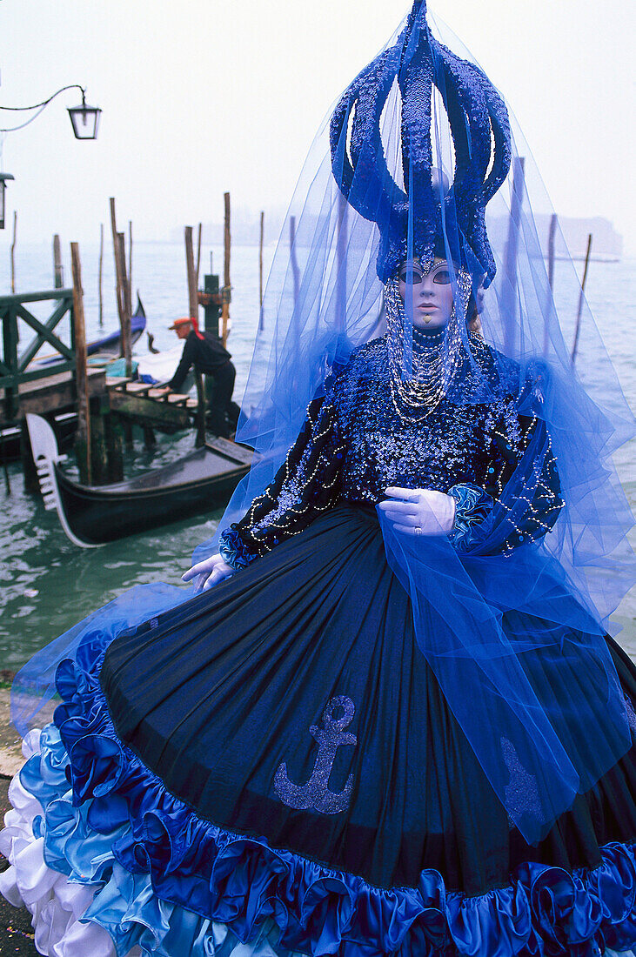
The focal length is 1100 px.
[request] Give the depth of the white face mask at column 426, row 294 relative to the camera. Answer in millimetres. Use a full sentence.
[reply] The depth of the white face mask at column 426, row 294 is 3109 millimetres.
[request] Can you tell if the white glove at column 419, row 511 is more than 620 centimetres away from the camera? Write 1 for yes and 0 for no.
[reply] 0
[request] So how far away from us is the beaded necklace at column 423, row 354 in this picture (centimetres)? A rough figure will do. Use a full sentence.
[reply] The depth of the beaded necklace at column 423, row 354 is 313 centimetres.
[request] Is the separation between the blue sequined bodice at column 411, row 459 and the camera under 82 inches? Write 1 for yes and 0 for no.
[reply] 0
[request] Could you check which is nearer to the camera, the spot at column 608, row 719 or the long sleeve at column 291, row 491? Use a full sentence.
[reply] Comparing the spot at column 608, row 719 with the long sleeve at column 291, row 491, the nearer to the camera is the spot at column 608, row 719.
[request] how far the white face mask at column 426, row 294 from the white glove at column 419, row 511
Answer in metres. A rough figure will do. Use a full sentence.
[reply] In the real scene, the white face mask at column 426, row 294 and the white glove at column 419, row 511 are separated by 0.64 metres, point to point.
